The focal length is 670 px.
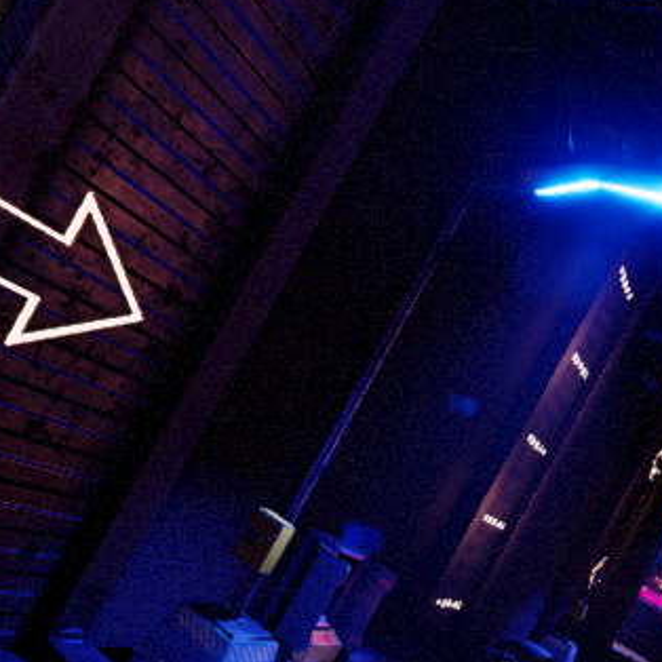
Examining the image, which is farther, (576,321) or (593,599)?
(593,599)

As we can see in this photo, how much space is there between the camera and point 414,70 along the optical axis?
715cm

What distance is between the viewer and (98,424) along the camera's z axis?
18.3 ft

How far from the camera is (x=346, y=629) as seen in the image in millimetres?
7468

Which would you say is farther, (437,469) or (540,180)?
(437,469)

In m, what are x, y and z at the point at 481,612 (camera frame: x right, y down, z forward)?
(3.32, 6.20, 13.70)

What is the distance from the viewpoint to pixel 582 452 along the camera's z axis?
582 inches

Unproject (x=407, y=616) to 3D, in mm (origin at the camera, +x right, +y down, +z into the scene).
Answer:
(1291, 4809, 10593)

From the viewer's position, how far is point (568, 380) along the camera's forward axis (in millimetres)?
12177

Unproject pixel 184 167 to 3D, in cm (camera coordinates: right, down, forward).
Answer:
(-103, -113, 550)

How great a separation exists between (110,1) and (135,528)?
3.80 m

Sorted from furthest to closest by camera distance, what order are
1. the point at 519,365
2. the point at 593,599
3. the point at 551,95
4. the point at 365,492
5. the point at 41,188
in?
the point at 593,599 > the point at 519,365 > the point at 365,492 > the point at 551,95 > the point at 41,188

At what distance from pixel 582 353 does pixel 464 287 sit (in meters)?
4.45

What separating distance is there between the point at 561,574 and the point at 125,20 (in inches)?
666

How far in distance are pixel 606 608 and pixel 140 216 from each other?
86.8ft

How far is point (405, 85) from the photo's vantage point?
23.4ft

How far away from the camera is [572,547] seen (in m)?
16.9

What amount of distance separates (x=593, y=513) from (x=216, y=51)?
15859mm

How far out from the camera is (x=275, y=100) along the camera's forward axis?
5.89 m

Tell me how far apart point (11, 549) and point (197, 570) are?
222cm

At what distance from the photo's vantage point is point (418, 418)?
9.25m

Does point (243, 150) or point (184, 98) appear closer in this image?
point (184, 98)

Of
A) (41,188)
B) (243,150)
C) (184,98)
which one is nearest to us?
(41,188)
